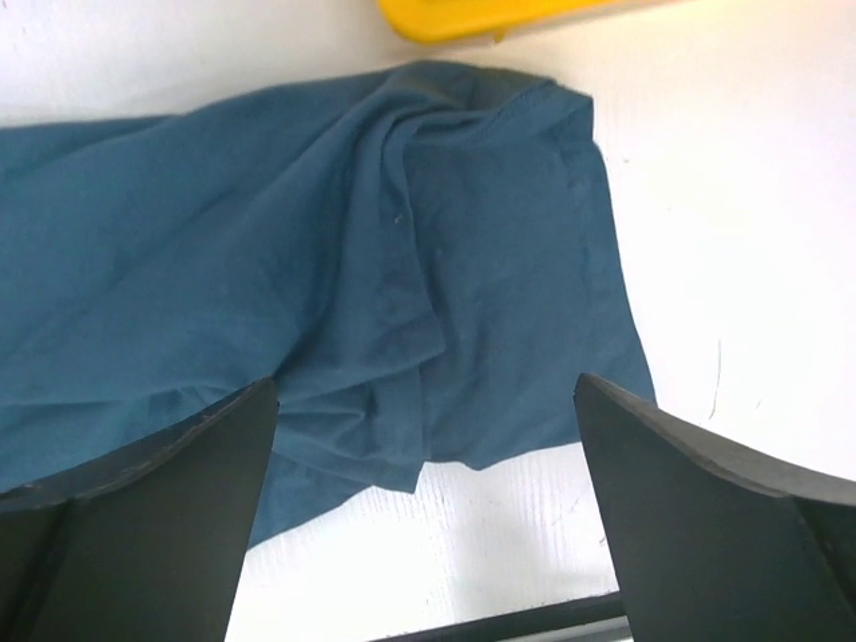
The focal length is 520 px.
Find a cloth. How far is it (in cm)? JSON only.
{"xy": [388, 241], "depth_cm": 22.2}
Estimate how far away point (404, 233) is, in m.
0.225
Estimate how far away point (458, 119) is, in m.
0.215
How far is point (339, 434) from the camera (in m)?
0.250
